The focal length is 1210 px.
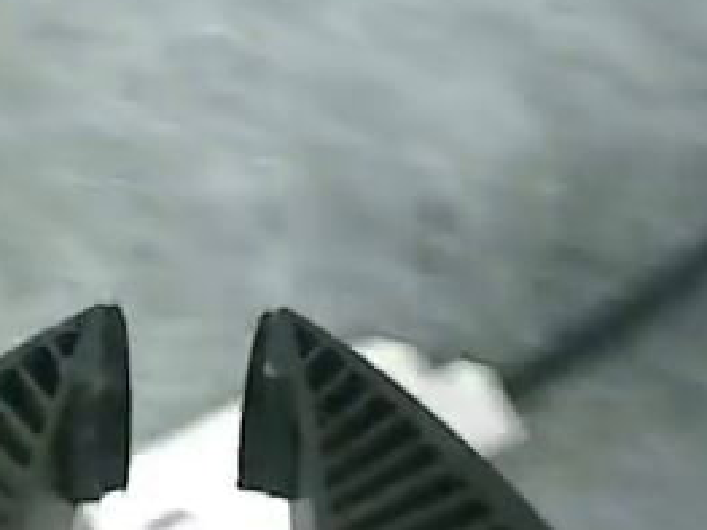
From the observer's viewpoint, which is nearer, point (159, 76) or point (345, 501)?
point (345, 501)

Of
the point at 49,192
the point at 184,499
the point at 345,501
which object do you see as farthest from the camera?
the point at 49,192

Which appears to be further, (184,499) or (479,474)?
(184,499)

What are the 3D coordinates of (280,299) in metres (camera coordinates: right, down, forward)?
(-0.011, 0.005, 0.188)

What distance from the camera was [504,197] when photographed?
0.616 feet

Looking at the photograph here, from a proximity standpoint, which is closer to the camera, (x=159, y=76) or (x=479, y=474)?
(x=479, y=474)

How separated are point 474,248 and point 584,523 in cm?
4.2

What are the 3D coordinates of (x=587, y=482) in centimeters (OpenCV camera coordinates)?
(3.4, 3.1, 18.5)

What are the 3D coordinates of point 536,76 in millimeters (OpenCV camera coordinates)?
(28, -29, 189)

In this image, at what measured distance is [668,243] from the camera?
0.187m

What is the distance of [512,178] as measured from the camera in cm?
18.8

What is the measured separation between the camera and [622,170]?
0.188 m

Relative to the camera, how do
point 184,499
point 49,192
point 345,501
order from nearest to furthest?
point 345,501, point 184,499, point 49,192

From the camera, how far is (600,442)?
0.608 feet

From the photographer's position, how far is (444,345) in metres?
0.187

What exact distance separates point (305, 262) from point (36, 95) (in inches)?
2.02

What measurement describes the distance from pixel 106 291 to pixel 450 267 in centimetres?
5.3

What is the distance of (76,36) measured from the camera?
0.627ft

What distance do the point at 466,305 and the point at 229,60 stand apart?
0.053 meters

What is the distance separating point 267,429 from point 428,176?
0.080 m

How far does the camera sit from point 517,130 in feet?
0.619

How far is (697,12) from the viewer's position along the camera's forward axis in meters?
0.189

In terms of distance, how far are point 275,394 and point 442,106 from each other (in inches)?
3.29
